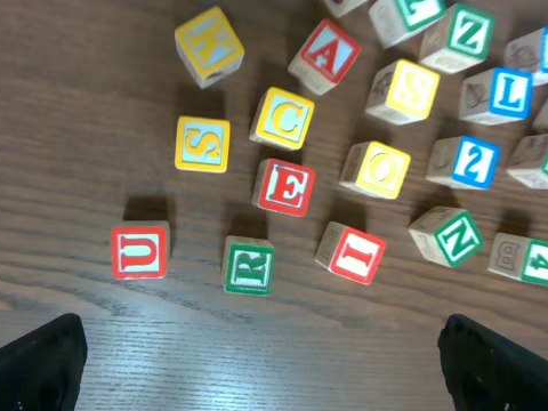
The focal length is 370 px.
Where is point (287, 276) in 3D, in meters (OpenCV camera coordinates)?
(0.009, 0.050, 0.259)

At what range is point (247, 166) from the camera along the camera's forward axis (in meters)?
0.247

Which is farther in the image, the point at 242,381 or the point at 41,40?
the point at 242,381

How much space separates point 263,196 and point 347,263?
6.8 cm

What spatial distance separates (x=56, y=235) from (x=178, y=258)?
0.077m

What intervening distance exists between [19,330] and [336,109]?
252 mm

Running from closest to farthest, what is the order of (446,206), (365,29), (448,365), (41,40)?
(448,365) < (41,40) < (365,29) < (446,206)

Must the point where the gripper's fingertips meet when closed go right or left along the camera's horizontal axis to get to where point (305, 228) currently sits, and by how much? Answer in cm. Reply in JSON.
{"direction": "right", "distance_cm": 2.6}

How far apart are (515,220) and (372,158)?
5.72 inches

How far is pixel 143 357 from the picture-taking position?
0.800ft

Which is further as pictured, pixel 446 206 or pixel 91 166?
pixel 446 206

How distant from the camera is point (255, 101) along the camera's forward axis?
9.65 inches

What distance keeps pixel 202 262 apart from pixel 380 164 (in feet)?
0.430

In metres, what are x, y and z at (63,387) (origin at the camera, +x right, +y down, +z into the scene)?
(-0.049, 0.043, 0.084)

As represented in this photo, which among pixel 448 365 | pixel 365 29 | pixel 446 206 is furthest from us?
pixel 446 206

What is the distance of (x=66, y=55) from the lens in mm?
220

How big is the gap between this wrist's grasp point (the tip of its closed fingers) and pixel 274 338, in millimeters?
177

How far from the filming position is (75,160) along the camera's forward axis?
22.6 centimetres

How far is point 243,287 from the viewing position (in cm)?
22.3

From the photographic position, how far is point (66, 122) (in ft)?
0.731

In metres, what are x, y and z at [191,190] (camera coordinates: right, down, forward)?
(-0.054, -0.010, 0.241)

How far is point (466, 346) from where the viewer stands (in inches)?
3.39

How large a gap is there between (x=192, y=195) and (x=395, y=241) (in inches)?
5.87

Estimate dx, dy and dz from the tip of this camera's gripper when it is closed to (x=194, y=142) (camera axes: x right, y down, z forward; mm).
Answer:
(-41, -70, 115)

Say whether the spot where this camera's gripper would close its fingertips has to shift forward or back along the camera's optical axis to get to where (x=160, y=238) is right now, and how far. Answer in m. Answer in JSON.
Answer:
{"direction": "forward", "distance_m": 0.115}

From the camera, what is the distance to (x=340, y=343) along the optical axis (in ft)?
0.891
